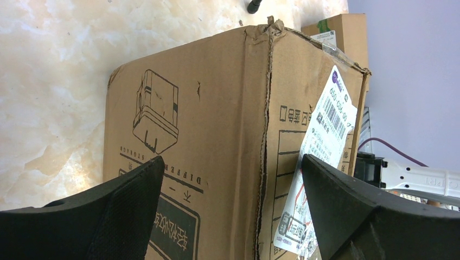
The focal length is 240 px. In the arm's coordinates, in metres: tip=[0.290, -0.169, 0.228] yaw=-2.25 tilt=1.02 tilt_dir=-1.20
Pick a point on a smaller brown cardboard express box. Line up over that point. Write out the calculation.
Smaller brown cardboard express box: at (211, 101)
Where the gripper would land: (233, 160)
Gap right in the image ≈ -0.015 m
Gap up in the image ≈ 0.036 m
Image right, in the arm's axes = (cos(yaw), sin(yaw)) = (cos(-2.25), sin(-2.25)) = (-0.628, -0.778)
Image up, in the arm's axes = (-sin(yaw), cos(yaw)) = (0.778, -0.628)
Move = gap right * image right + gap up * image up = -0.015 * (-0.628, -0.778) + 0.036 * (0.778, -0.628) = (0.037, -0.011) m
Goal = tip + move = (0.290, -0.169) + (0.037, -0.011) = (0.327, -0.180) m
Length of the move = sqrt(0.037^2 + (-0.011)^2) = 0.039 m
Lined up already (within 0.02 m)? 0.039 >= 0.02, so no
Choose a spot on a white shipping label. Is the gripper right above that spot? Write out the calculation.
White shipping label: at (331, 124)
Where the gripper would land: (233, 160)
Gap right in the image ≈ 0.067 m
Gap up in the image ≈ 0.023 m
Image right, in the arm's axes = (cos(yaw), sin(yaw)) = (cos(-2.25), sin(-2.25)) = (-0.628, -0.778)
Image up, in the arm's axes = (-sin(yaw), cos(yaw)) = (0.778, -0.628)
Move = gap right * image right + gap up * image up = 0.067 * (-0.628, -0.778) + 0.023 * (0.778, -0.628) = (-0.024, -0.067) m
Goal = tip + move = (0.290, -0.169) + (-0.024, -0.067) = (0.266, -0.236) m
Length of the move = sqrt((-0.024)^2 + (-0.067)^2) = 0.071 m
Lined up (within 0.02 m)? 0.071 >= 0.02, so no
